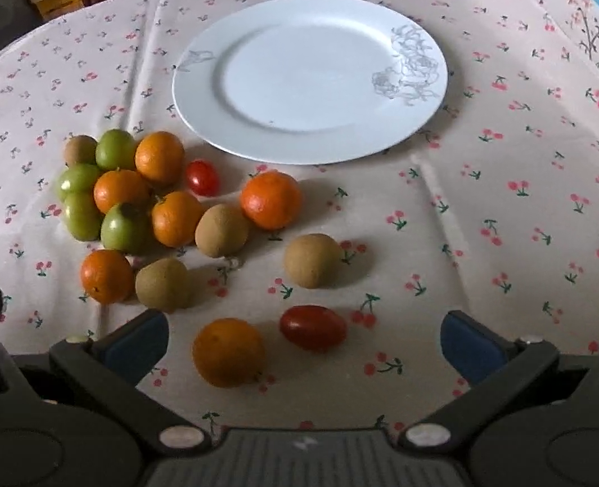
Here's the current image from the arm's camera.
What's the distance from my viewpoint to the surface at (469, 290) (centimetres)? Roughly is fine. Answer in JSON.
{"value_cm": 20}

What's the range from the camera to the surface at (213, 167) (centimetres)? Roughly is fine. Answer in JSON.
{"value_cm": 25}

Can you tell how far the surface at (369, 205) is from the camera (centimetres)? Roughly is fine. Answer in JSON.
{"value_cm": 23}

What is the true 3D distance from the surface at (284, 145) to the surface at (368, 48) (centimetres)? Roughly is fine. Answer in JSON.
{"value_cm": 13}

